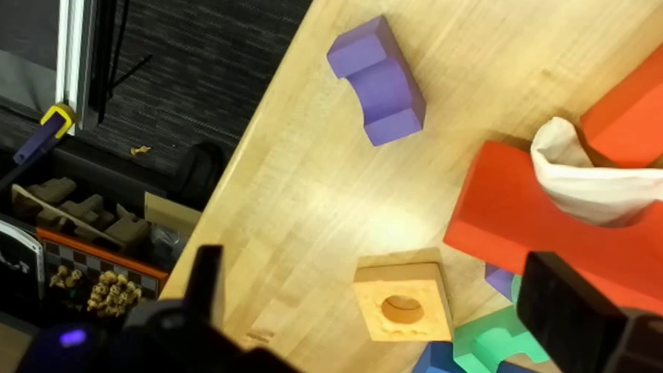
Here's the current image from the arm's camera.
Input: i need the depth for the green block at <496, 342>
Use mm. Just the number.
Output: 507
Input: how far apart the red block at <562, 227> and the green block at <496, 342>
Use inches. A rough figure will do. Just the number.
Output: 7
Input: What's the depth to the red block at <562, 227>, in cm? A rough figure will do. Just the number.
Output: 37
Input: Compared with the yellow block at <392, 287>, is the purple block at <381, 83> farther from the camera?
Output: No
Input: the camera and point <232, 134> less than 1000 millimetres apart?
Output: No
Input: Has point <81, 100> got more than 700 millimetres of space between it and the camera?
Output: No
